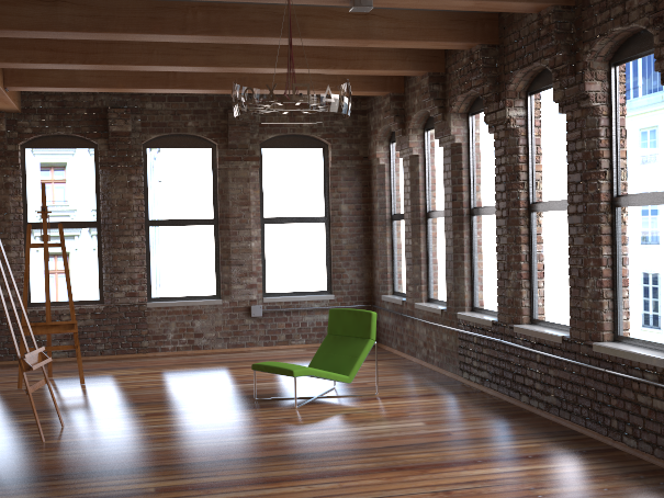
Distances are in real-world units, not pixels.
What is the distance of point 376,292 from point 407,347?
4.97 feet

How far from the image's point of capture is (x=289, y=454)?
6.73 metres

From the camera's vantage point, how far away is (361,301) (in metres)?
13.1

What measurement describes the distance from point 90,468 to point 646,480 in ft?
11.7

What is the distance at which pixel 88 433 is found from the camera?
771cm

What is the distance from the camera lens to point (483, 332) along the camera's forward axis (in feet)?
29.7

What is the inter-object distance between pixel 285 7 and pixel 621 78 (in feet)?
9.22

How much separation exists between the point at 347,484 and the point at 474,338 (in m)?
3.69

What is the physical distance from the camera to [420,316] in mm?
11029

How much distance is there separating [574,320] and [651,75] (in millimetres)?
1900

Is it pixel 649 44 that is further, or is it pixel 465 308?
pixel 465 308

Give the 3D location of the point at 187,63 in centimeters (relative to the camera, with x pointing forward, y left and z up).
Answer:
(929, 136, 175)

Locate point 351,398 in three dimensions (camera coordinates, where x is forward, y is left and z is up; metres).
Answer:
(8.89, -0.18, -1.37)

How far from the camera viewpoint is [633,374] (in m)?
6.34

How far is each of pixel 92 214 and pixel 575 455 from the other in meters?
7.97

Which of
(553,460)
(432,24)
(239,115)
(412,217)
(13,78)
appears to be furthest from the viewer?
(412,217)

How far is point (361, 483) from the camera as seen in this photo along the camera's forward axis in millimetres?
5889

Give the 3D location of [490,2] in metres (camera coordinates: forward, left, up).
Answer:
(6.84, -1.12, 1.74)

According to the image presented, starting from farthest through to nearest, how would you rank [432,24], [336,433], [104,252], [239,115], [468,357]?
[104,252]
[468,357]
[432,24]
[336,433]
[239,115]

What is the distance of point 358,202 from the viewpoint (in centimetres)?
1312

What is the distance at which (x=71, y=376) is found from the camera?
10.9 metres

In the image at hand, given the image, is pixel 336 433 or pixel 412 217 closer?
pixel 336 433

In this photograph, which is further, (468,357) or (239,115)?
(468,357)
